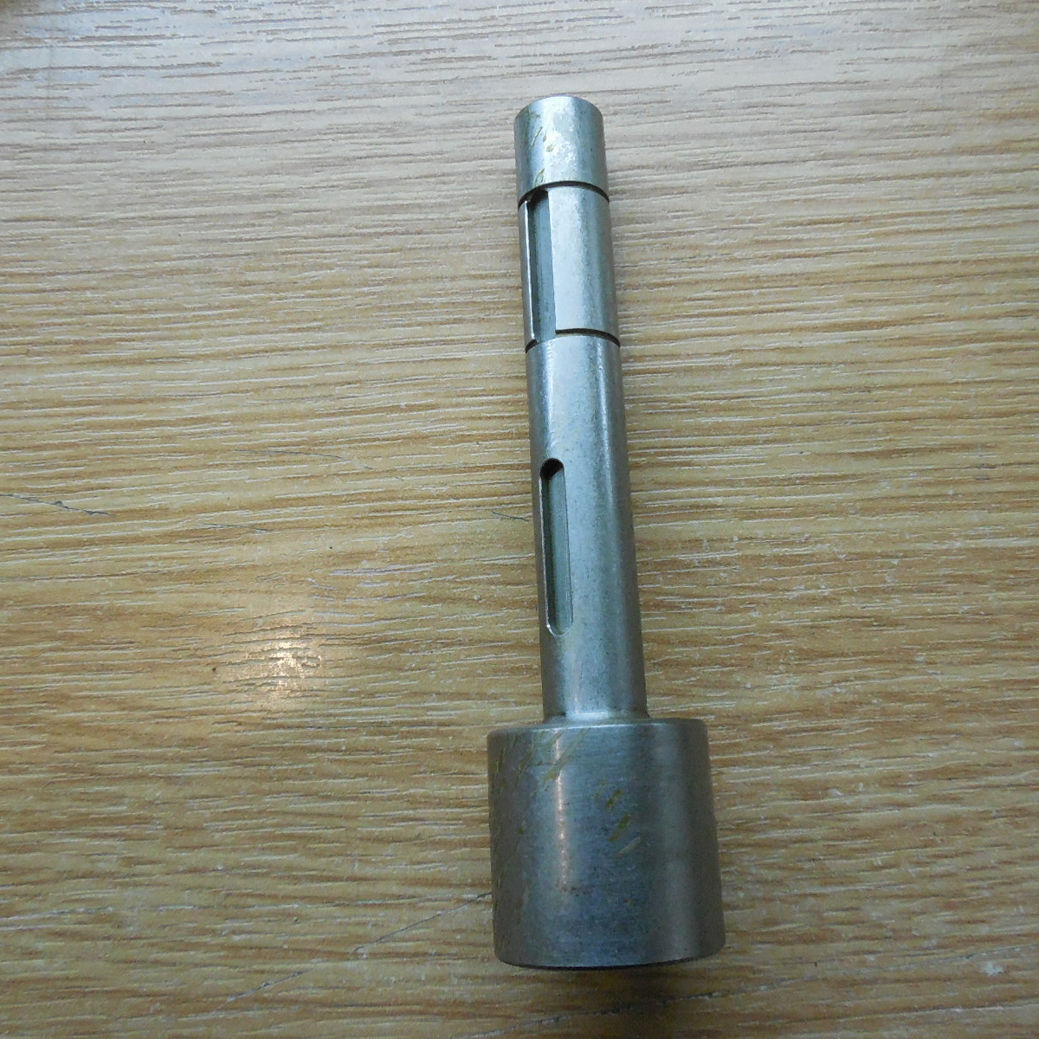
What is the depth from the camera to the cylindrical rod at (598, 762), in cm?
21.1
